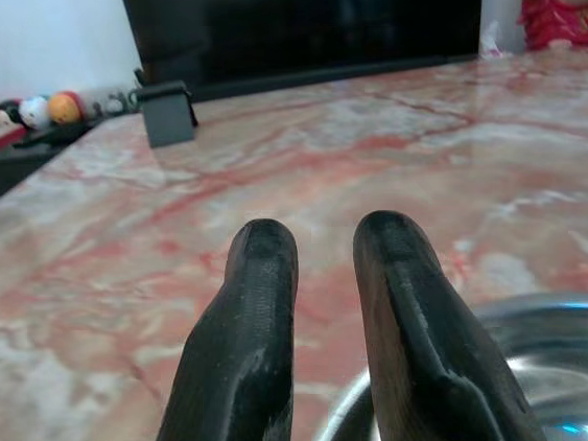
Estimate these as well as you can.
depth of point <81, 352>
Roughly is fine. ~253 mm
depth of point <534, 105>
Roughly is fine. ~511 mm
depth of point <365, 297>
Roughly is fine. ~97 mm
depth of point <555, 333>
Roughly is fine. ~161 mm
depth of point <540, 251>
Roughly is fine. ~268 mm
